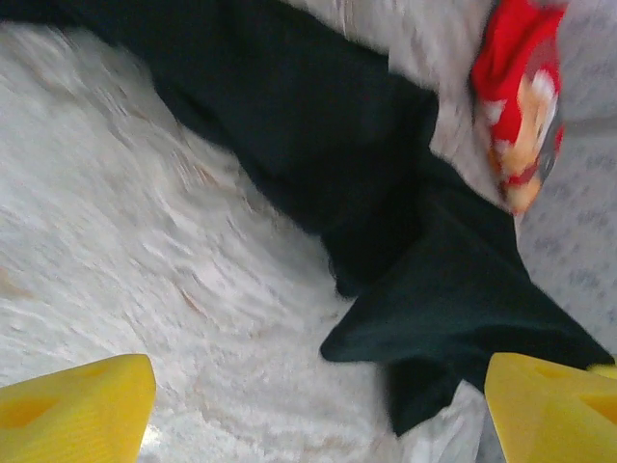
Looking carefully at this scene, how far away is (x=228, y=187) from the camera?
0.25 m

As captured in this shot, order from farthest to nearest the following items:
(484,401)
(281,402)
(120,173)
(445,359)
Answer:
(484,401) → (281,402) → (445,359) → (120,173)

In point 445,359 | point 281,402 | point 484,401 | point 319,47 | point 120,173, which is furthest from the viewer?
point 484,401

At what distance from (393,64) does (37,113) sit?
311 millimetres

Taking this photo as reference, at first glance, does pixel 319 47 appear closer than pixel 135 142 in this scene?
No

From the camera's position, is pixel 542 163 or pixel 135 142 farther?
pixel 542 163

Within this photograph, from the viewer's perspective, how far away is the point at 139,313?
0.22 meters

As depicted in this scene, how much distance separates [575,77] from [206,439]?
774 mm

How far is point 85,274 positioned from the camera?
0.20 metres

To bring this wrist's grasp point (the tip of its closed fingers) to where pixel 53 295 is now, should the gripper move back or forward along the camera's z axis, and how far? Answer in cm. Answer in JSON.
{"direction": "forward", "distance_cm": 9.3}

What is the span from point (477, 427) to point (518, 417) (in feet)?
2.12

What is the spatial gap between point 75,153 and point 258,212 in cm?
11.9

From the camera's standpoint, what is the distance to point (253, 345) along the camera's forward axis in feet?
0.91

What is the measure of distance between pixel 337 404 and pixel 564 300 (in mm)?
543

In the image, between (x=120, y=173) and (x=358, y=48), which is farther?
(x=358, y=48)

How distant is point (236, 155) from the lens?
25.1 centimetres

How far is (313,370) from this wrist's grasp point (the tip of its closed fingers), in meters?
0.25

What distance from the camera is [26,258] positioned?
17.7 centimetres

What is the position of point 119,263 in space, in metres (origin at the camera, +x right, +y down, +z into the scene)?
(-0.107, 0.017, 0.207)

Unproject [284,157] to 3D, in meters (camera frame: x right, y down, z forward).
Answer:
(-0.018, -0.048, 0.243)

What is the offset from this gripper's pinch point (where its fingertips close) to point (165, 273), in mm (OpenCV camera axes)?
(-90, -10, 133)

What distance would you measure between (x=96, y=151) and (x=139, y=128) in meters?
0.03

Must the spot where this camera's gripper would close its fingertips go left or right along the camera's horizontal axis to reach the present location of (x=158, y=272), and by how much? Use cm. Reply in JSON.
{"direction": "left", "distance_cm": 9.3}

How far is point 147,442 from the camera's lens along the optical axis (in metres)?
0.23

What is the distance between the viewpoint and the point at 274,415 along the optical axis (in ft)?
0.97

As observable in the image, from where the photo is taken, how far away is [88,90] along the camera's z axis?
190 millimetres

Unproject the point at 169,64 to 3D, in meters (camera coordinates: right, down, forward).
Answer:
(-0.075, -0.088, 0.196)
